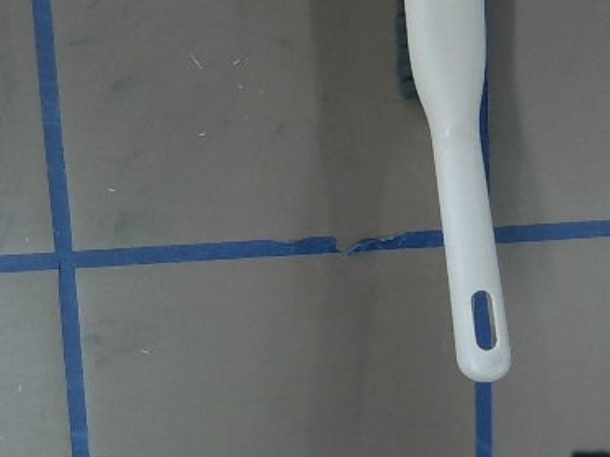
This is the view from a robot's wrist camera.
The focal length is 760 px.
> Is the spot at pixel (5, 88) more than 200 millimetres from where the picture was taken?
Yes
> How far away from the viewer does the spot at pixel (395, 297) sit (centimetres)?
44.1
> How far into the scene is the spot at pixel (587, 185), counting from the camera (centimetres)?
43.9
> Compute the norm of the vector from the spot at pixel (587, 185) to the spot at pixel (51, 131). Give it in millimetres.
303
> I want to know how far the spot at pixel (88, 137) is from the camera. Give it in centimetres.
41.0
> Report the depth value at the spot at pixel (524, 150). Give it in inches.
17.0
